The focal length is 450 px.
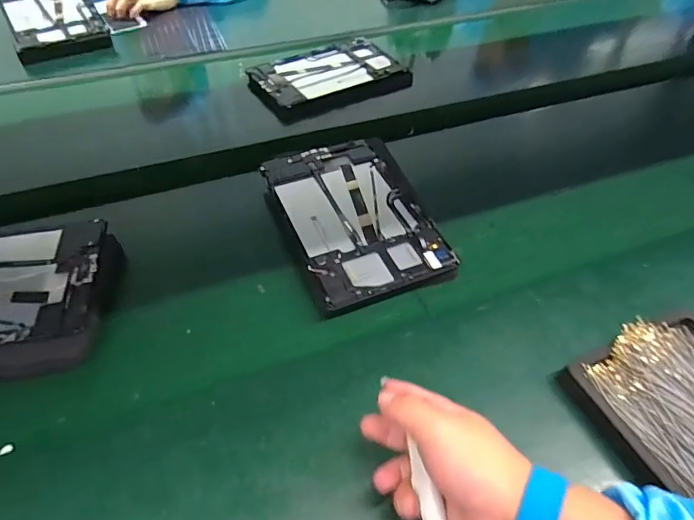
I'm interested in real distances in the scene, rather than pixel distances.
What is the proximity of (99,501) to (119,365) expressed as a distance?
0.115 m

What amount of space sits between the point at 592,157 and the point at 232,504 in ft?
7.599

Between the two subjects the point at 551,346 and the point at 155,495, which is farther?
the point at 551,346

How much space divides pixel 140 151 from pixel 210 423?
102.9 centimetres

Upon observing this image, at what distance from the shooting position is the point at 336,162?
0.578 m

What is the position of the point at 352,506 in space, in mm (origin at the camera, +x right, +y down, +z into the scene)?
(4, 184, 337)

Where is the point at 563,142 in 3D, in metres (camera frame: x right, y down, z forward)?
(1.081, -0.589, 2.261)

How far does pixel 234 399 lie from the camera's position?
392 millimetres

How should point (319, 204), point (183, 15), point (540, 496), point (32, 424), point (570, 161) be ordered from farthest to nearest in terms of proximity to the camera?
point (570, 161) → point (183, 15) → point (319, 204) → point (32, 424) → point (540, 496)

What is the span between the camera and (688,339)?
1.343 feet

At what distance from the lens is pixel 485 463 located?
9.96 inches

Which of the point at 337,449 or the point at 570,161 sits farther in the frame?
the point at 570,161

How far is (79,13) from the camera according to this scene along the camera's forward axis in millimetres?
828

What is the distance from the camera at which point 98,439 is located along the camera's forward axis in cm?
37.0

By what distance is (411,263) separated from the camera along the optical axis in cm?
47.0

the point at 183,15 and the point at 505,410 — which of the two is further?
the point at 183,15

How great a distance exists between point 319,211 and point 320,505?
301 mm

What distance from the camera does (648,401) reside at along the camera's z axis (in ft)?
1.208

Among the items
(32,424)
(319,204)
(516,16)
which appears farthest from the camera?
(516,16)

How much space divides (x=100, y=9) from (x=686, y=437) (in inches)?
43.42

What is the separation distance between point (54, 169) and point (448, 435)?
1171 millimetres

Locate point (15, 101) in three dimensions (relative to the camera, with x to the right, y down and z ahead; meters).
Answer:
(-0.708, -0.339, 0.966)

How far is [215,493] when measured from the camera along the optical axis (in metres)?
0.342
